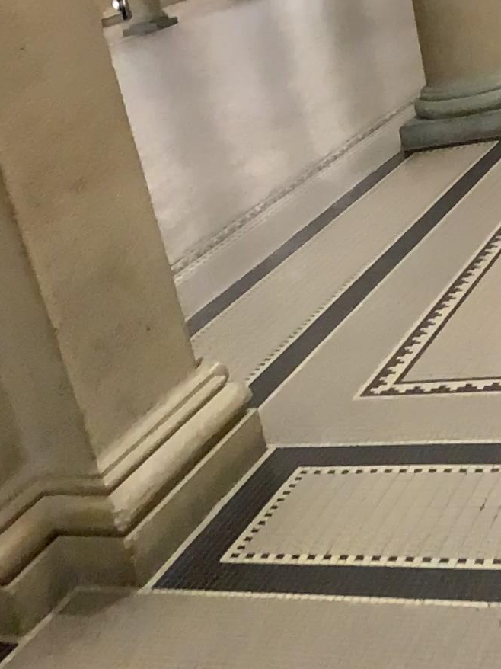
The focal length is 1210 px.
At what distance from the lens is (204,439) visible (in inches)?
125

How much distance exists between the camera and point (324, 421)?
3.42 meters

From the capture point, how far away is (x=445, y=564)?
2.55m

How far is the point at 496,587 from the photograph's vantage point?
2.42 metres

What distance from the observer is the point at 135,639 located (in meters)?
2.57

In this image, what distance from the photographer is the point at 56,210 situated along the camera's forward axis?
2790mm

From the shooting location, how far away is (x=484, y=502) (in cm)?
277

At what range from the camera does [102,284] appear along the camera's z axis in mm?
2960

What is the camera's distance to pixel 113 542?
2.87 meters
